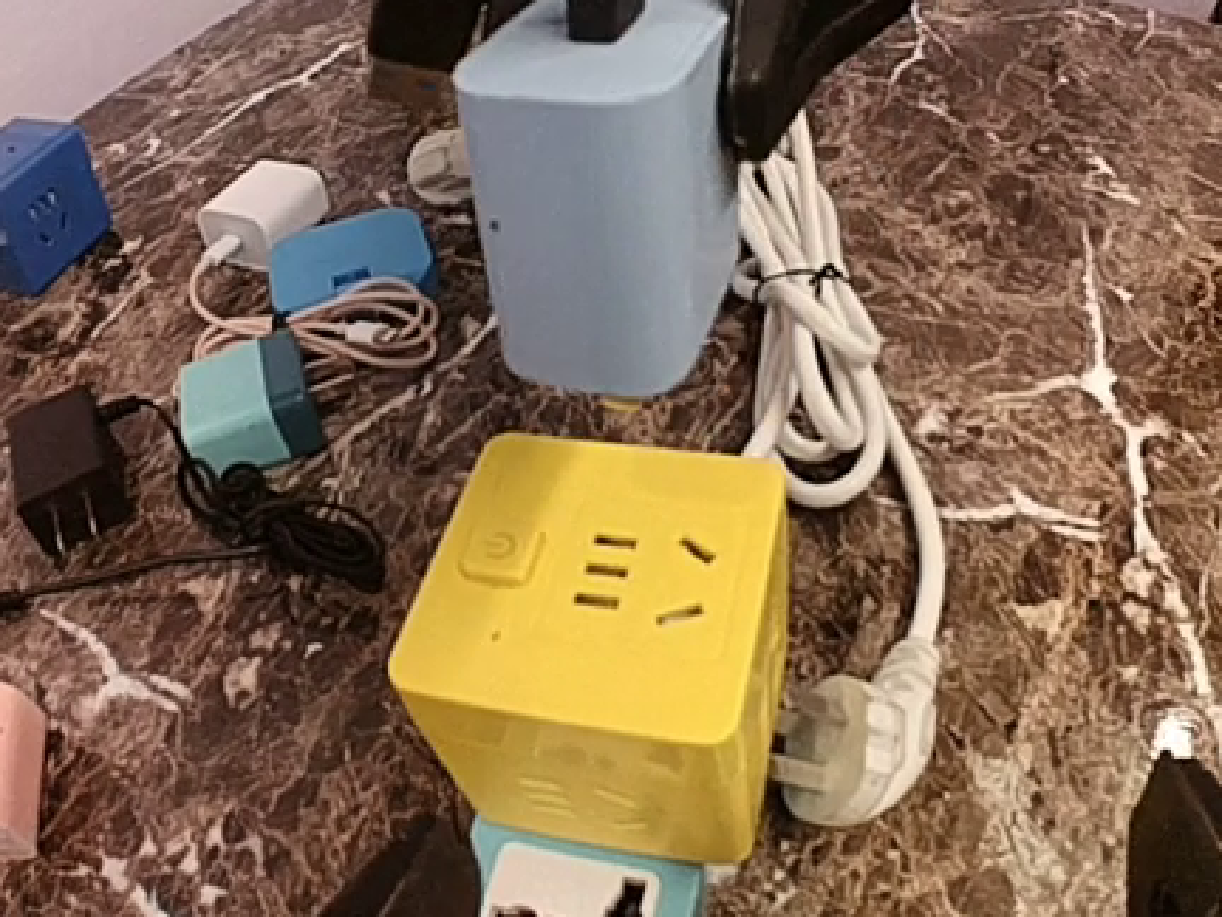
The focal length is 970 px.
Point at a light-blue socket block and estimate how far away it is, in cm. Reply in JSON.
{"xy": [603, 182], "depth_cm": 10.4}
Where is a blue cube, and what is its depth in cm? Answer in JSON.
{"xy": [21, 199], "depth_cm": 34.5}
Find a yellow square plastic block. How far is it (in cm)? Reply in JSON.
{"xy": [586, 663], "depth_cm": 14.7}
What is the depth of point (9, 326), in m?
0.35
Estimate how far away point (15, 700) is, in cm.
19.9
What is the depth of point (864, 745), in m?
0.19
